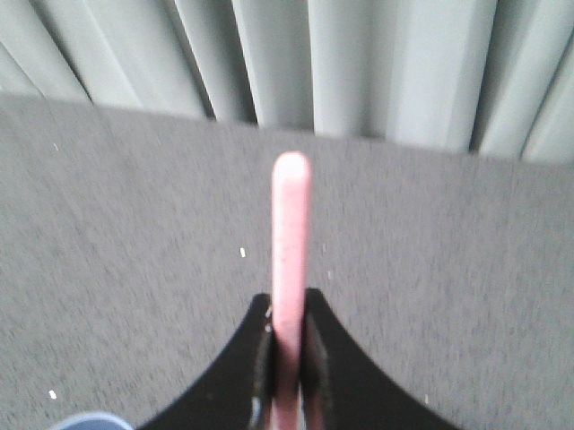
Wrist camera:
Input: I'm checking: the spot at <541, 271> further than 20 centimeters from the camera?
Output: Yes
Input: How far into the scene is the spot at <511, 251>, counting from the camera (centimetres)?
Output: 41.7 centimeters
Input: Say which is nearer to the lens: the spot at <266, 108> or the spot at <66, 361>.
Output: The spot at <66, 361>
